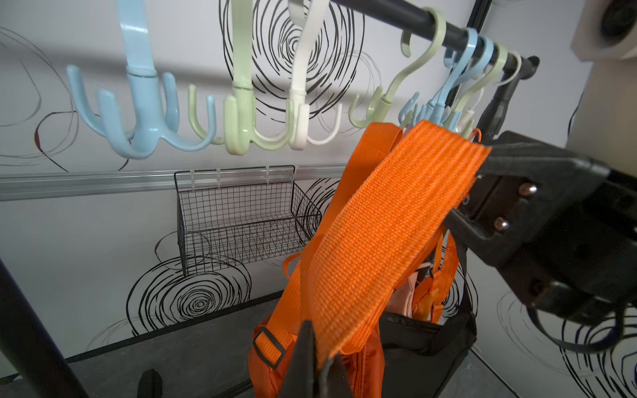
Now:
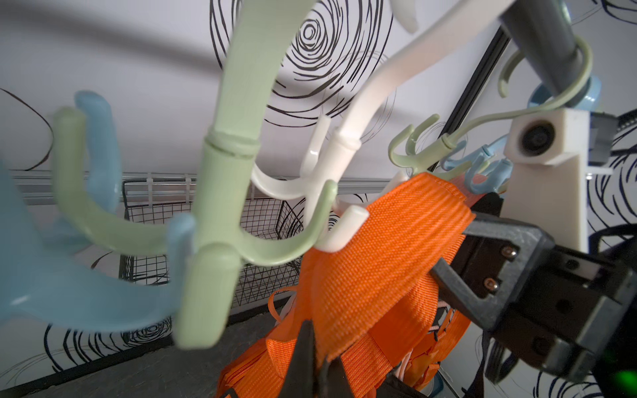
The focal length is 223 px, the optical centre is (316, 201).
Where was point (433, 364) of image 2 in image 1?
[437, 305]
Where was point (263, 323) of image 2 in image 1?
hidden
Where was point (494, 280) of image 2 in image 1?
moved
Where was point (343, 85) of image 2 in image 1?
[331, 82]
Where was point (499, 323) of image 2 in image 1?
moved
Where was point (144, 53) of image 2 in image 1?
[183, 81]
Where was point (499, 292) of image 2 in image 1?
moved
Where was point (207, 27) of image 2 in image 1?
[223, 56]
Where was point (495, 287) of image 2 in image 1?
moved
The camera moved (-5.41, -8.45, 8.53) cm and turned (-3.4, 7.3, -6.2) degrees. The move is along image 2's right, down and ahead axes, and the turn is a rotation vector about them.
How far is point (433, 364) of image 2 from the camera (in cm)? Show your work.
Same point in image 1: (437, 305)
Lens distortion: small, but non-square pixels can throw off triangulation
Depth by eye ~ 39.9 cm
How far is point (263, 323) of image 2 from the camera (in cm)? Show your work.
Same point in image 1: hidden, so can't triangulate
Depth by eye ~ 65.0 cm
